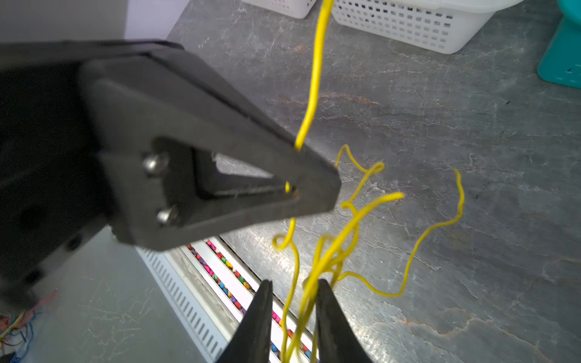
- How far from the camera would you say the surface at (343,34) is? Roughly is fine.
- around 35 centimetres
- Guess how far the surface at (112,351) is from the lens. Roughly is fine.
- around 37 centimetres
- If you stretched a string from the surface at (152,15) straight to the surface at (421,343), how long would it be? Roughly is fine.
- around 84 centimetres
